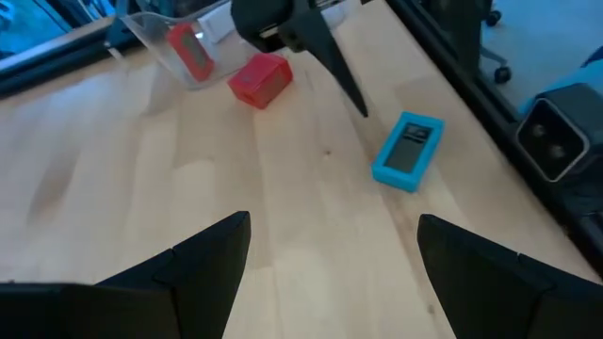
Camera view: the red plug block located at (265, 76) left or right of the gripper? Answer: Left.
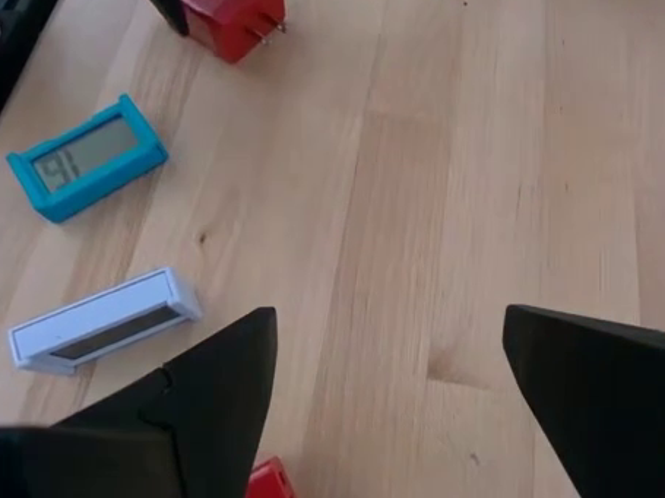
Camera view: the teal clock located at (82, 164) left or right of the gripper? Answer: Left.
